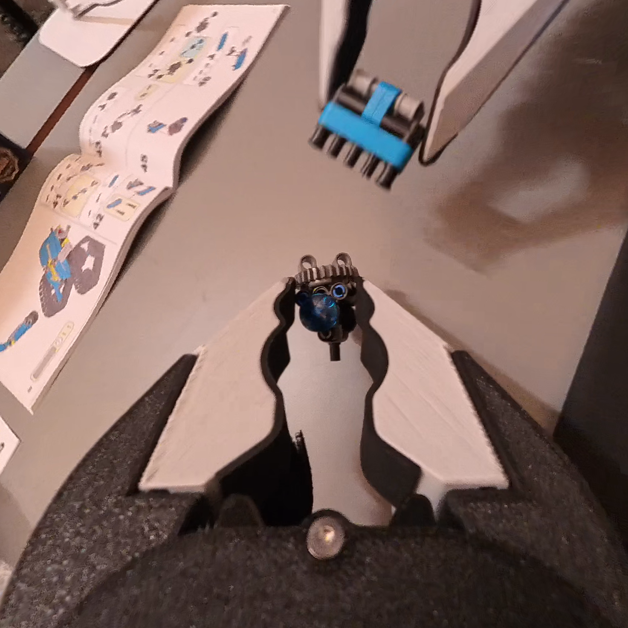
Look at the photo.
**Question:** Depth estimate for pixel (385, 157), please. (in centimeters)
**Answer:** Pixel (385, 157) sits about 12.4 cm away.

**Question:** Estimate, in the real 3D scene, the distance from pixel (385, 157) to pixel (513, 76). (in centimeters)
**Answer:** Best guess: 14.2 cm.

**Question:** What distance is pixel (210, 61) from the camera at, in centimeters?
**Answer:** That's 29.8 cm.

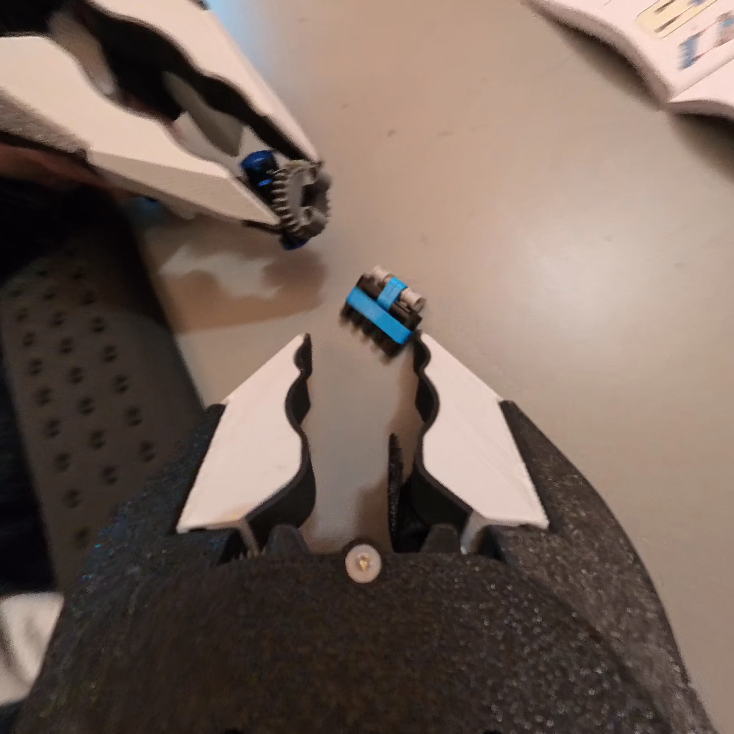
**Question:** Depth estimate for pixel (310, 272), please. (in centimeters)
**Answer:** Pixel (310, 272) sits about 17.9 cm away.

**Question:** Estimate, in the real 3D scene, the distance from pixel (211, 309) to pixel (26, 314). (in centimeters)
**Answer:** Best guess: 11.9 cm.

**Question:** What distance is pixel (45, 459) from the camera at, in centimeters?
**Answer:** That's 16.9 cm.

